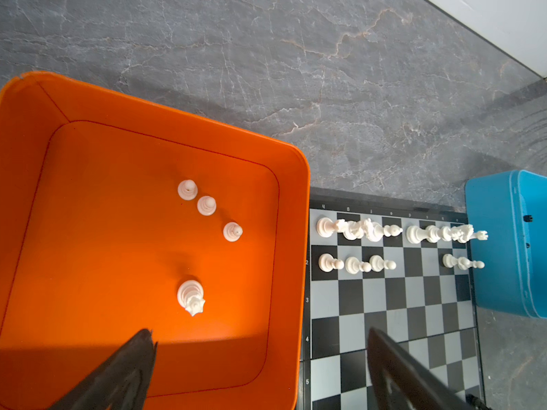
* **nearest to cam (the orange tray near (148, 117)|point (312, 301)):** orange tray near (148, 117)
